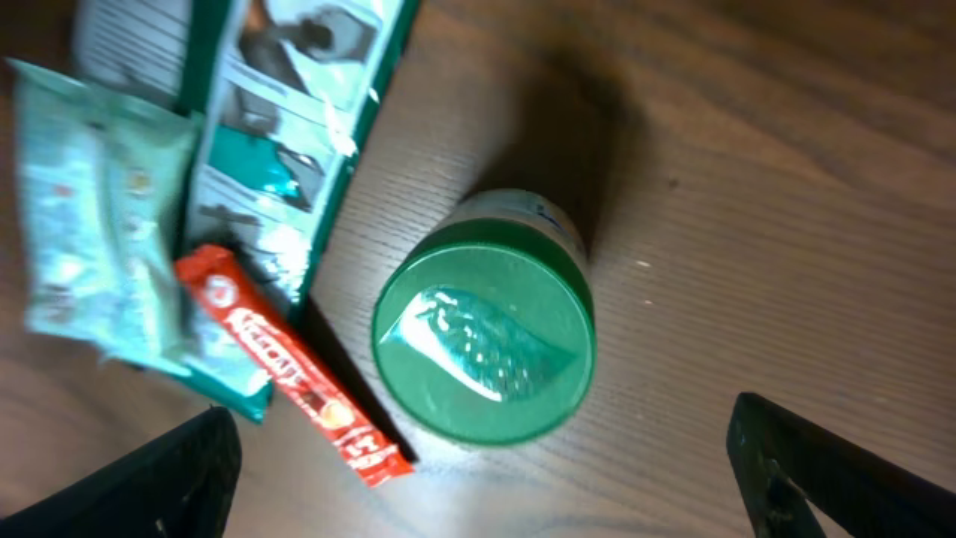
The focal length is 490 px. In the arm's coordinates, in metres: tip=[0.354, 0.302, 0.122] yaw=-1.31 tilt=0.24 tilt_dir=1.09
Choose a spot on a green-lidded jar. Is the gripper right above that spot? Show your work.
Green-lidded jar: at (483, 320)
Going straight down, the gripper lands at: (502, 348)
Offset right in the picture ≈ -0.005 m
Offset up in the picture ≈ 0.008 m
Picture right, in the arm's axes = (cos(yaw), sin(yaw)) = (cos(-1.31), sin(-1.31)) = (0.258, -0.966)
Picture up, in the arm's axes = (-sin(yaw), cos(yaw)) = (0.966, 0.258)
Move = offset right × picture right + offset up × picture up = -0.005 × (0.258, -0.966) + 0.008 × (0.966, 0.258) = (0.006, 0.007) m
Goal = tip + move = (0.354, 0.302) + (0.006, 0.007) = (0.360, 0.309) m
Distance to move = √(0.006² + 0.007²) = 0.009 m
Lined up (within 0.02 m)? 0.009 < 0.02, so yes
